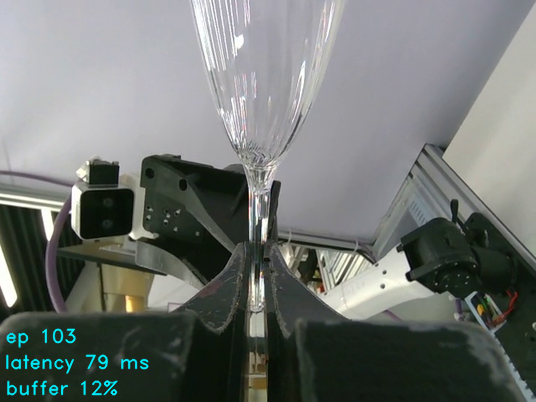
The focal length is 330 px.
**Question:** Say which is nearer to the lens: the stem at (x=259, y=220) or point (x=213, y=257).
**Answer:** The stem at (x=259, y=220)

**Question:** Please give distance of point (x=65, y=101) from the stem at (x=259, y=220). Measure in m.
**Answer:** 0.629 metres

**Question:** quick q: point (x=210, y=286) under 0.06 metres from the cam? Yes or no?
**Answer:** No

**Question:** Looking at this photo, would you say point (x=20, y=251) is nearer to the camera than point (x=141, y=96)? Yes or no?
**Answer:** No

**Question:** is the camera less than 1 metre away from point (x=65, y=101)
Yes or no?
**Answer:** Yes

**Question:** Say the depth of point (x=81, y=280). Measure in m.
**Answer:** 4.077 metres

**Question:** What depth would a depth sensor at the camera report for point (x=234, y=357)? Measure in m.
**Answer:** 0.051 metres

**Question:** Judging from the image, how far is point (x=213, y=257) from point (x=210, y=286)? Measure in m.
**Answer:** 0.143 metres

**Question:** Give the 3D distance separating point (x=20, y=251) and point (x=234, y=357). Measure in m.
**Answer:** 3.736 metres

